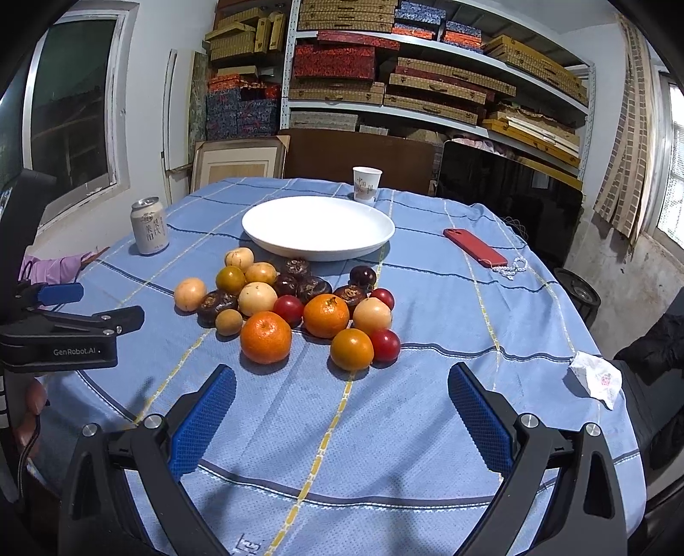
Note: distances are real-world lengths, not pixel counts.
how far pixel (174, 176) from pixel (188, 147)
Straight line: 220 mm.

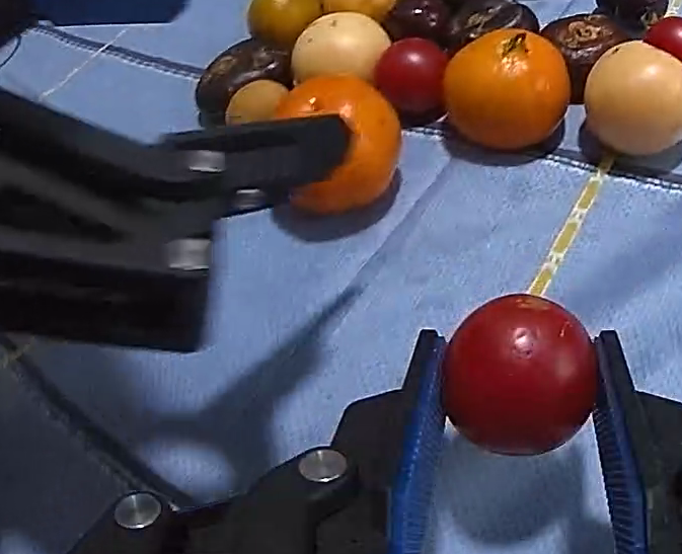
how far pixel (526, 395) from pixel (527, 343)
Straight line: 9 mm.

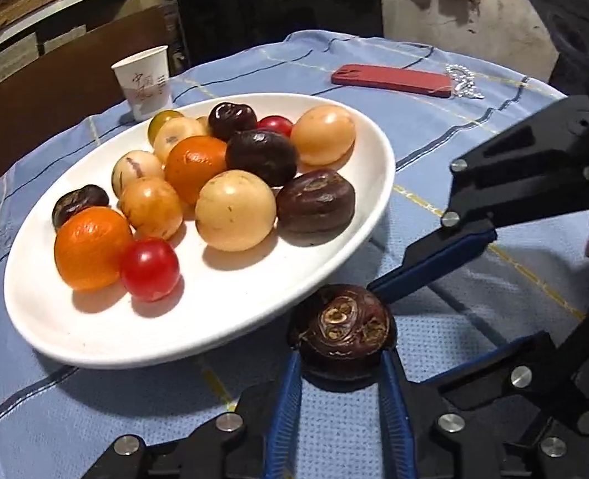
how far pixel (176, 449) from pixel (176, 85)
Straight line: 507 mm.

